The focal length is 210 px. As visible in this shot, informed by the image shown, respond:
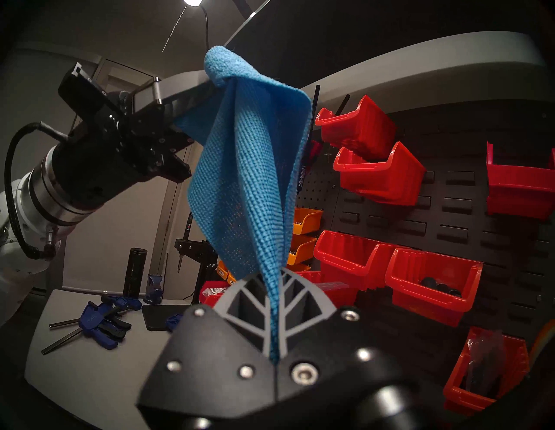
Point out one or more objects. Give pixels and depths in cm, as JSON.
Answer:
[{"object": "towel", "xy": [246, 179], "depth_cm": 11.0}]

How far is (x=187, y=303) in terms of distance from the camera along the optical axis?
2.660 ft

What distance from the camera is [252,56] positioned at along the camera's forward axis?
1.983 feet

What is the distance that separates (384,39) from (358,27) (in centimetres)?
7.2

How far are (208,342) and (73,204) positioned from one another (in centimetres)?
18.9

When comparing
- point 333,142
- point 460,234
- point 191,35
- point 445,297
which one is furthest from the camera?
point 191,35

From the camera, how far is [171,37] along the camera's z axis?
1866 millimetres

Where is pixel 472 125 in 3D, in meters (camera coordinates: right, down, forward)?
(0.370, -0.163, 0.318)

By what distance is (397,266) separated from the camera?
25.7 cm

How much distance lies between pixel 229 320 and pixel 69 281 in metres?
2.601

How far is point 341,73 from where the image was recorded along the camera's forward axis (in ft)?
2.516

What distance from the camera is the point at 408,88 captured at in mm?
542

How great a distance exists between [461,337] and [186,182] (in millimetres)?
2286

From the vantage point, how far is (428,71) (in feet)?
1.636

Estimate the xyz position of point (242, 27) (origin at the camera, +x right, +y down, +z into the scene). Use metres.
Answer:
(-0.083, -0.496, 0.491)

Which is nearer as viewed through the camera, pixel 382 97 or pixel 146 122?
pixel 146 122

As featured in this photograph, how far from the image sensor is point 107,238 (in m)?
1.864

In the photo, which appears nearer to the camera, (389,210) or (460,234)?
(460,234)
